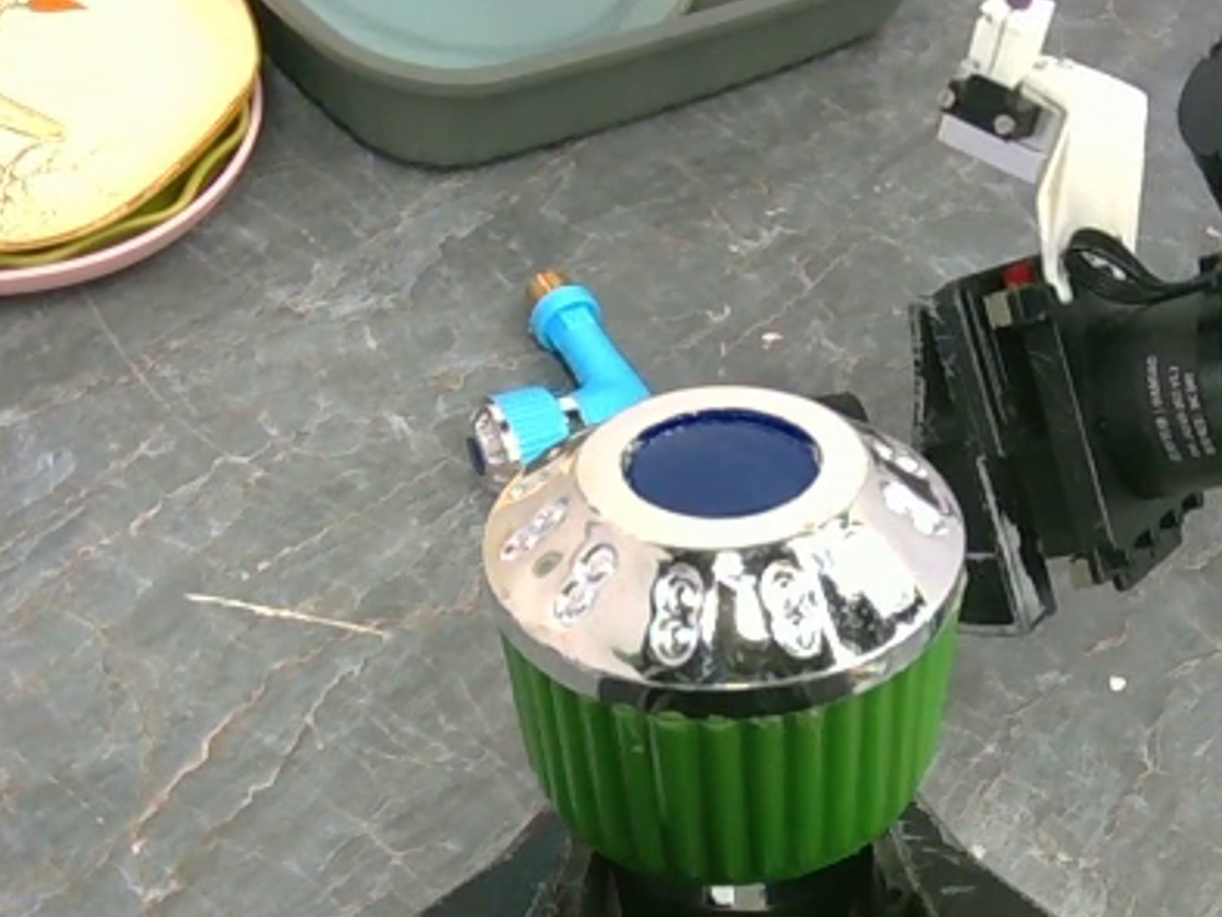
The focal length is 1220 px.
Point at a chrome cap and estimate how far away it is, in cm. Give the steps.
Location: (726, 551)
Edge pixels: (486, 550), (962, 550)
Size in pixels = 962 - 486 = 476 px
Real size ≈ 3.7 cm
Depth = focal length · real size / size in pixels = 1220 · 3.7 / 476 = 9.5 cm
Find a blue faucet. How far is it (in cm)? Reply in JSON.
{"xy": [520, 427], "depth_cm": 42.4}
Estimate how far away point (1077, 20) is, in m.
0.69
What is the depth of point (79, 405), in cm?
42.8
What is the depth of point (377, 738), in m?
0.40
